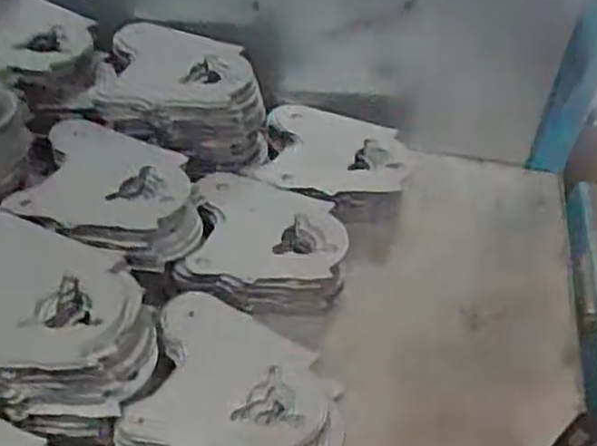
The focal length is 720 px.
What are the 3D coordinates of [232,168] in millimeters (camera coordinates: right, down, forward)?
(-66, -55, 733)

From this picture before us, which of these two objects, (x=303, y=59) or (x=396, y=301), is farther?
(x=303, y=59)

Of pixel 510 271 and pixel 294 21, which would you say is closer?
pixel 510 271

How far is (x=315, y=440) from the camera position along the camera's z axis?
1.687 feet

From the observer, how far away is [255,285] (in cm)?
61.8

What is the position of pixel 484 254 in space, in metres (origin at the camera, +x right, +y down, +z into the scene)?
(0.179, 0.030, 0.689)

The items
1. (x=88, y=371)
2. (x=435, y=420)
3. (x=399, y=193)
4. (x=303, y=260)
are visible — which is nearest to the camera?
(x=88, y=371)

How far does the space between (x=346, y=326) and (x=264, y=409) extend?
11.8 centimetres

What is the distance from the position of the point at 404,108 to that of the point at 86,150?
38.7 centimetres

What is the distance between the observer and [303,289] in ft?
2.03

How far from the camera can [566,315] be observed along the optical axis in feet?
2.16

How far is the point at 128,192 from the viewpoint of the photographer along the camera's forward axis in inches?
24.94

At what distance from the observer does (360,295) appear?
2.140ft

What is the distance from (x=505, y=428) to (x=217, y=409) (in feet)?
0.75

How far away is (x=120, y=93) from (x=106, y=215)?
147 millimetres

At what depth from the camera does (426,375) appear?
60.0 cm

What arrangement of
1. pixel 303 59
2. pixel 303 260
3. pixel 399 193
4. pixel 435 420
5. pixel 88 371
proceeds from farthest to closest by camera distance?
pixel 303 59, pixel 399 193, pixel 303 260, pixel 435 420, pixel 88 371

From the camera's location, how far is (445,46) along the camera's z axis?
79.6cm

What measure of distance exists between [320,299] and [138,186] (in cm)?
18.8

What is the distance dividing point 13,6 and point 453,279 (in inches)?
20.91

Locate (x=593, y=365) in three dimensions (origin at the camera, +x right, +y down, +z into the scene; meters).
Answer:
(0.260, 0.126, 0.630)

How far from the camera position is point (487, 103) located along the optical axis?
34.50 inches

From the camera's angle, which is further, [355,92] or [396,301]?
[355,92]
